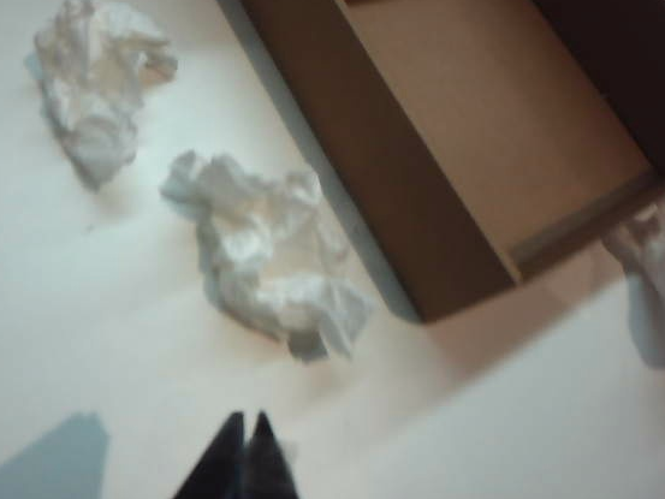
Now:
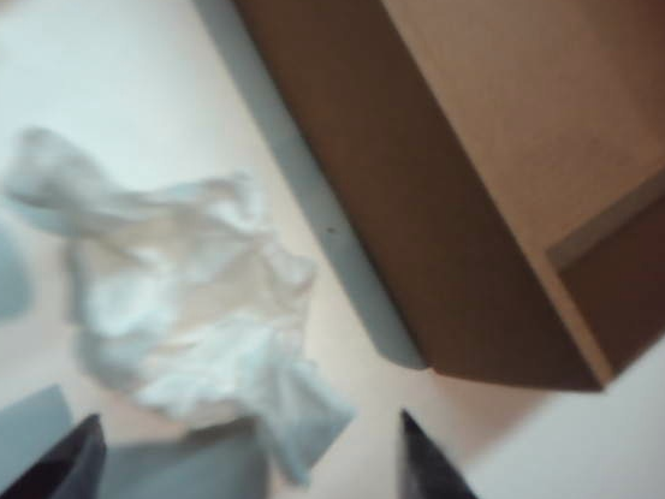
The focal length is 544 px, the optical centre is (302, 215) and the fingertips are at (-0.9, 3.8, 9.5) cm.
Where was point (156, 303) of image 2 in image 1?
[262, 245]
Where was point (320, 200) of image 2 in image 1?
[348, 211]
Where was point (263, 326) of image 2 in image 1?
[319, 276]
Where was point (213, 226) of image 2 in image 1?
[292, 203]
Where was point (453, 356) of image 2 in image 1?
[437, 302]
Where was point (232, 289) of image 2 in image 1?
[299, 252]
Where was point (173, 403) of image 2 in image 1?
[274, 302]
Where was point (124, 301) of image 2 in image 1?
[242, 245]
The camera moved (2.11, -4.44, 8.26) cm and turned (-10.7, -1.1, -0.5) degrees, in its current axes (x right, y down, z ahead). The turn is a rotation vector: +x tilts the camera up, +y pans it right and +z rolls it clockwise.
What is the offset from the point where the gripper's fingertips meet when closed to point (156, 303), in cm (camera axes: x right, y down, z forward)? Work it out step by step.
Match in image 1: (262, 245)
Lens distortion: small
Without the rotation = (262, 245) rotated by (10.7, 1.1, 0.5) degrees = (272, 143)
Parallax in y = 143 − 303 = -160 px
Pixels from centre = 143 − 215 = -72 px
Depth = (focal length × move down − pixels from centre × move ahead) / parallax = (544 × (-4.44) − (-72) × 8.26) / (-160) = (-2415.36 − (-594.72)) / (-160) = -1820.64 / (-160) = 11.4 cm
Right of the camera = (x − centre x) × depth / focal length = (156 − 302) × 11.4 / 544 = -3.1 cm
Down from the camera = (y − centre y) × depth / focal length = (303 − 215) × 11.4 / 544 = 1.8 cm
From the fingertips = (right, down, depth) − fingertips = (-3.1, 1.8, 11.4) − (-0.9, 3.8, 9.5) = (-2.2, -2.0, 1.9) cm
Between the fingers? no
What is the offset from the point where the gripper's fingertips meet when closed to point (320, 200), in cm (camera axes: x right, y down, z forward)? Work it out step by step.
Match in image 1: (348, 211)
Lens distortion: small
Without the rotation = (348, 211) rotated by (10.7, 1.1, 0.5) degrees = (360, 108)
Parallax in y = 108 − 200 = -92 px
Pixels from centre = 108 − 215 = -107 px
Depth = (focal length × move down − pixels from centre × move ahead) / parallax = (544 × (-4.44) − (-107) × 8.26) / (-92) = (-2415.36 − (-883.82)) / (-92) = -1531.54 / (-92) = 16.6 cm
Right of the camera = (x − centre x) × depth / focal length = (320 − 302) × 16.6 / 544 = 0.5 cm
Down from the camera = (y − centre y) × depth / focal length = (200 − 215) × 16.6 / 544 = -0.5 cm
From the fingertips = (right, down, depth) − fingertips = (0.5, -0.5, 16.6) − (-0.9, 3.8, 9.5) = (1.4, -4.3, 7.1) cm
Between the fingers? no
